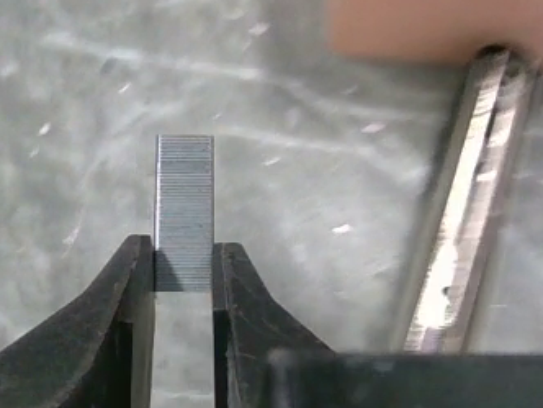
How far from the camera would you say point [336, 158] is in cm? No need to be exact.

28 centimetres

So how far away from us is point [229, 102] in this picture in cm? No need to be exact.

29 centimetres

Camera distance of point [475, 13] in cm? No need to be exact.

28 centimetres

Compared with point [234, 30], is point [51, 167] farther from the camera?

nope

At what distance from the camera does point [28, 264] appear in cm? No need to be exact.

24 centimetres

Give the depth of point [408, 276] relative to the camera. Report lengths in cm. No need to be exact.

26 centimetres

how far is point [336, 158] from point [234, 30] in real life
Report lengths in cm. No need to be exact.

8 centimetres

